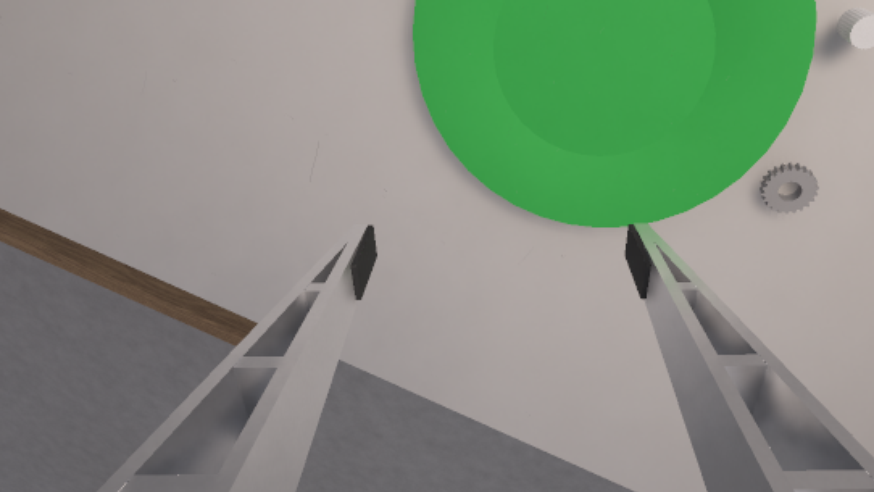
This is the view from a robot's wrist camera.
| fingers-to-cap vertical offset, tool frame | Up by 0.024 m. |
| fingertip approach distance the plate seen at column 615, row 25 | 0.211 m. |
| claw tip to the gear distance | 0.276 m. |
| planar end effector move to the plate | Right by 0.067 m; up by 0.019 m. |
| fingertip-to-cap lateral offset | Right by 0.184 m. |
